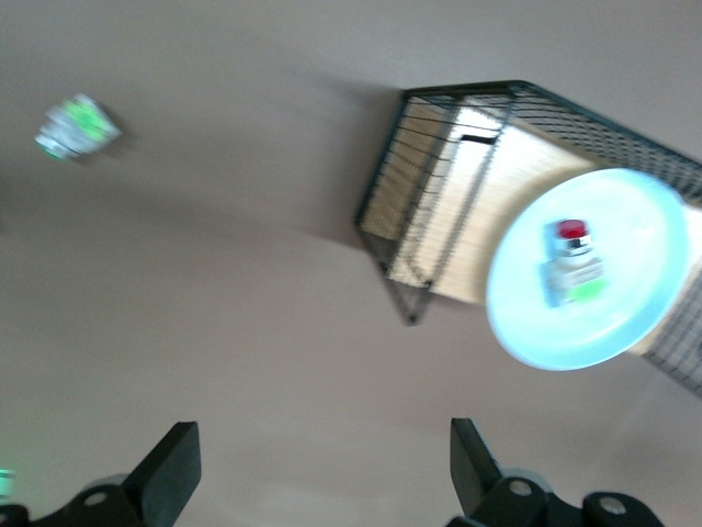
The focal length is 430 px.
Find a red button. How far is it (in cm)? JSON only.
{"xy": [572, 230], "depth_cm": 34.1}
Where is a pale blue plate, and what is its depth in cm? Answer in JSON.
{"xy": [632, 211], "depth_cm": 36.0}
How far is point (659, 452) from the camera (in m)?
0.73
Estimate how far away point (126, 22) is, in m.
0.40
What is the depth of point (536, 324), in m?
0.39
